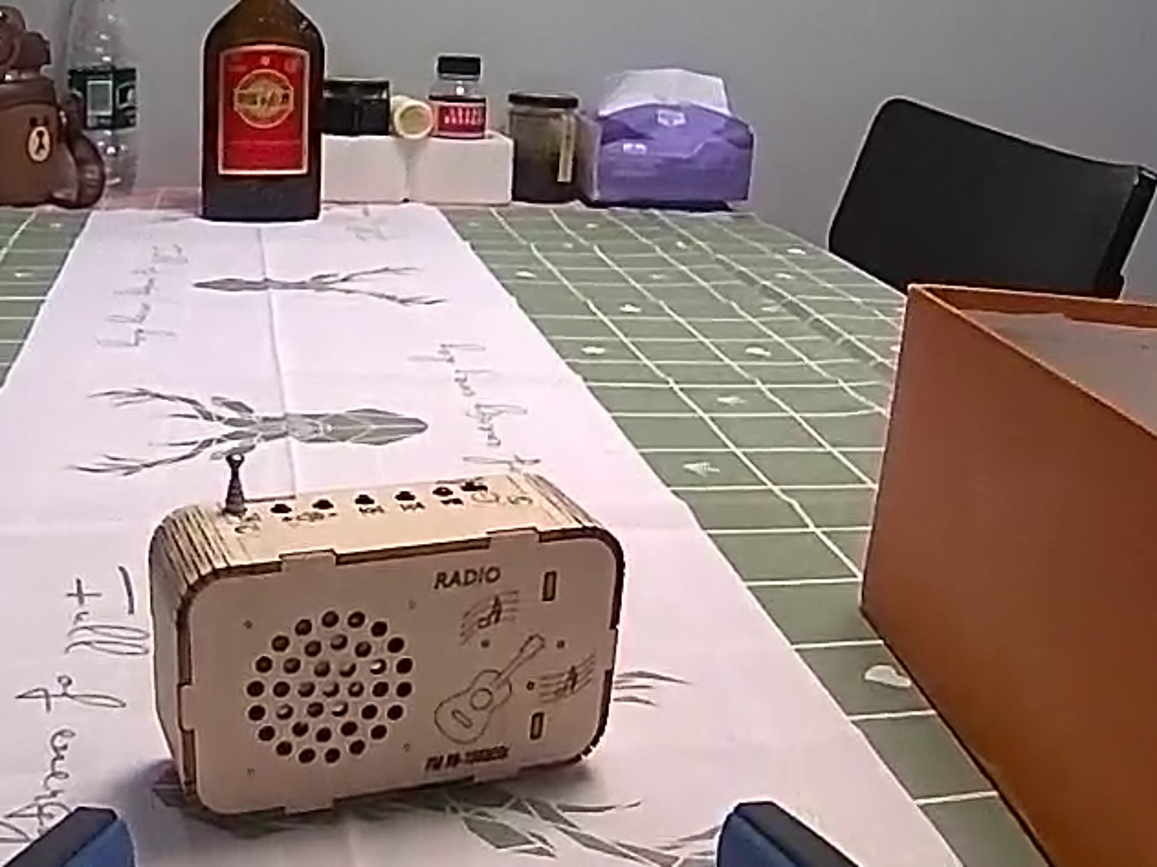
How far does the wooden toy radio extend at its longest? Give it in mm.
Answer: around 119 mm
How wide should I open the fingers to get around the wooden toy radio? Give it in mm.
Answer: around 78 mm
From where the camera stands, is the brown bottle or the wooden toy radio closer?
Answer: the wooden toy radio
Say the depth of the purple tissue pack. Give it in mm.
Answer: around 1197 mm
